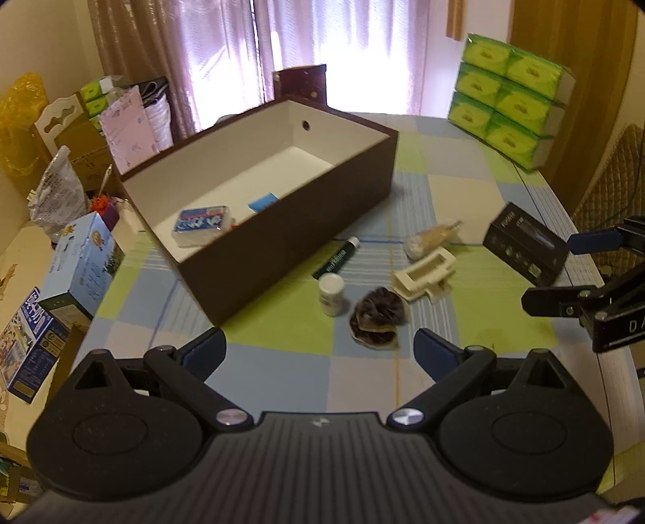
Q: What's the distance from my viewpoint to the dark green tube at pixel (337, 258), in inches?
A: 14.8 inches
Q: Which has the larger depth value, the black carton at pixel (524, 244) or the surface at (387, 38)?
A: The surface at (387, 38)
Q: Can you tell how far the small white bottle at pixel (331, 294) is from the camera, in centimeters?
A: 29.9 centimeters
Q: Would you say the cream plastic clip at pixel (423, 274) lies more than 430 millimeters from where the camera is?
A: No
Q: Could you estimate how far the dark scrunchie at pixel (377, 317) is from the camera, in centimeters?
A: 29.1 centimeters
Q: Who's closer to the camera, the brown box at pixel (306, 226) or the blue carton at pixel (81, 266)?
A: The brown box
